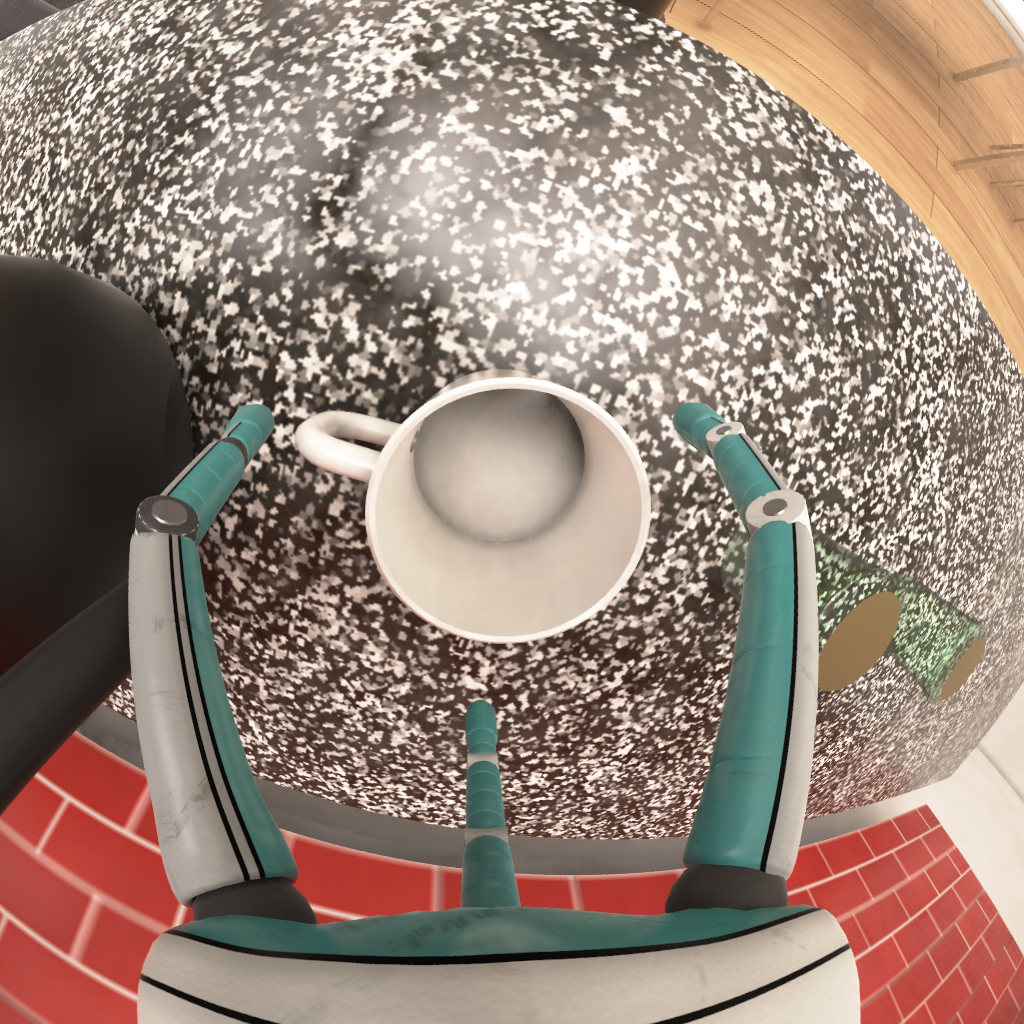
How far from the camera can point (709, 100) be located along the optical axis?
145 millimetres

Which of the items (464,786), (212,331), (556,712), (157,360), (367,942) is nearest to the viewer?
(367,942)

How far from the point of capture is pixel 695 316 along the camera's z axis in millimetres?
190

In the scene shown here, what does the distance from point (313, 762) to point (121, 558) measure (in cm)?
23.7

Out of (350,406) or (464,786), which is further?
(464,786)

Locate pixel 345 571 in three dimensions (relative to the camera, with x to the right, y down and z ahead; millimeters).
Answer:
(-89, 32, 227)

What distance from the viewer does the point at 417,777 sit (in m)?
0.297

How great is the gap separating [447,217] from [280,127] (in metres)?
0.105

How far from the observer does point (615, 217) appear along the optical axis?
17.1 cm

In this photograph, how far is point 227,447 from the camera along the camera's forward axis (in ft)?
0.355

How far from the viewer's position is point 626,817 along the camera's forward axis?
0.344 meters

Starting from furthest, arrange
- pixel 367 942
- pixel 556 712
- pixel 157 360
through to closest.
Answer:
pixel 556 712 → pixel 157 360 → pixel 367 942

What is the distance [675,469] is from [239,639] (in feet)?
0.913

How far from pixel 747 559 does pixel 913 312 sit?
0.283 m

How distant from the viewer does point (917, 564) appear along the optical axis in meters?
0.265

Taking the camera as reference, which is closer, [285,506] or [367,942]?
[367,942]

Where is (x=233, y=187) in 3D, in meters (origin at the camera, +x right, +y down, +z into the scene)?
(-0.137, -0.159, 0.148)

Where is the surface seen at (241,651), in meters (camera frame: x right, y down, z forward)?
(-0.176, 0.091, 0.244)

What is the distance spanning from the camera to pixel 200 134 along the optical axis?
0.430 ft

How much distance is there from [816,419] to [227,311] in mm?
321

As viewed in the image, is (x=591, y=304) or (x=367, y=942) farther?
(x=591, y=304)

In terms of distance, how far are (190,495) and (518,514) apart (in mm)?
153

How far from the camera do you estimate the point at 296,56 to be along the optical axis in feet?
0.398
